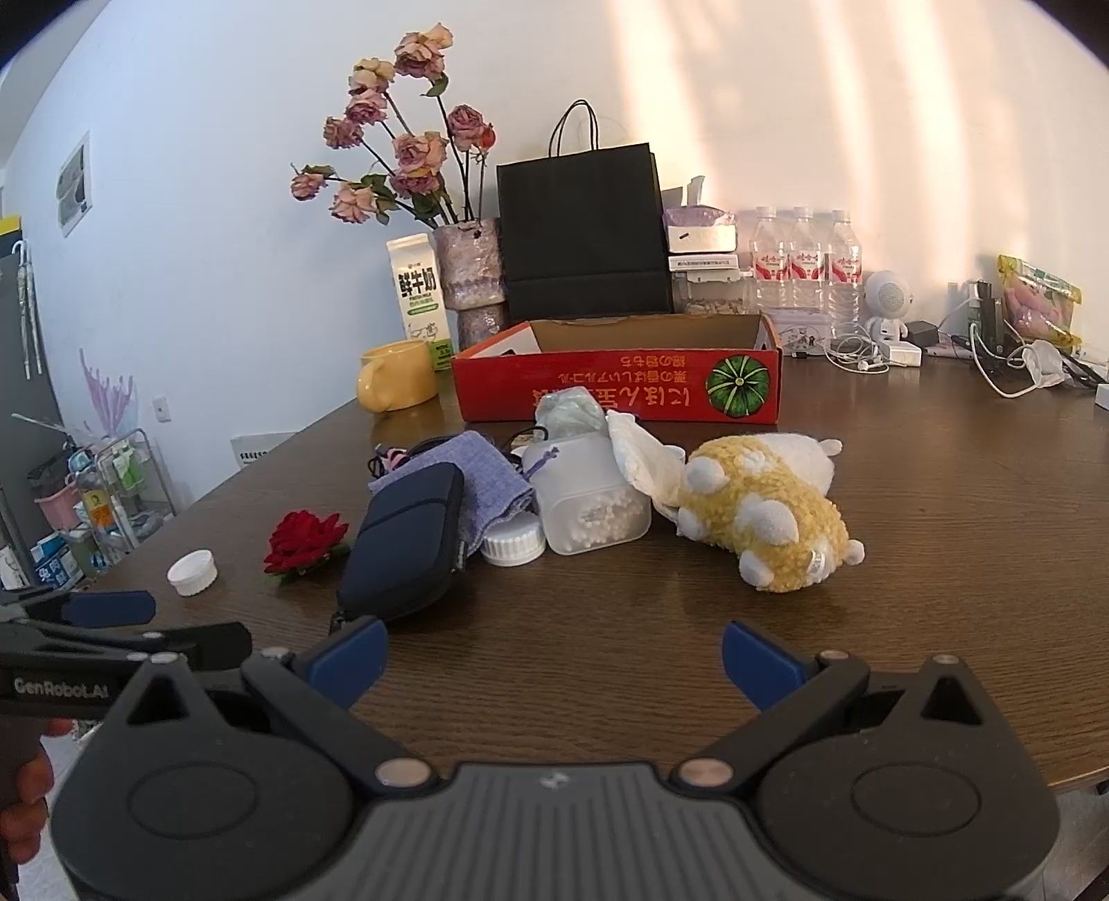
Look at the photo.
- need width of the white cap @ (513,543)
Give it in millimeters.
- 38 mm
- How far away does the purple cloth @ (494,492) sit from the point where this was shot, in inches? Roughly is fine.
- 13 in
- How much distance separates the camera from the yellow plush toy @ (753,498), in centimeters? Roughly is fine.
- 24 cm
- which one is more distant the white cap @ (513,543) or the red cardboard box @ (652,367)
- the red cardboard box
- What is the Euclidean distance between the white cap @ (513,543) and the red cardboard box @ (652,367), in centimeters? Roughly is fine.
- 24 cm
